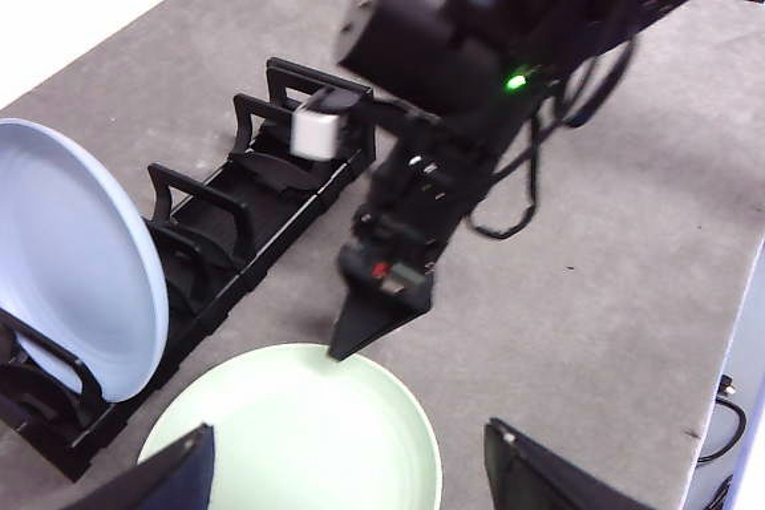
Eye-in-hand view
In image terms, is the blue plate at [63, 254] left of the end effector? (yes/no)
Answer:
Yes.
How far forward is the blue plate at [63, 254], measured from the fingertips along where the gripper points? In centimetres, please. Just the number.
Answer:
30.8
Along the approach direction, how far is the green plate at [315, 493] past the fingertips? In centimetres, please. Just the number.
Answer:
22.4
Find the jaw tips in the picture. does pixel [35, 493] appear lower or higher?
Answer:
Lower.
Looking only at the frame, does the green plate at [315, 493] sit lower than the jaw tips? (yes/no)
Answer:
Yes.
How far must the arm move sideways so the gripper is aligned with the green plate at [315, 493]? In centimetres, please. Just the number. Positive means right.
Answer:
-2.3
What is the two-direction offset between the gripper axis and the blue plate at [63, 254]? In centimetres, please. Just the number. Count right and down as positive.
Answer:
(-20.5, 3.6)
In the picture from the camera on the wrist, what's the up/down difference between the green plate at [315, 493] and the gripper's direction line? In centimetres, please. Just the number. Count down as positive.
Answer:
18.0
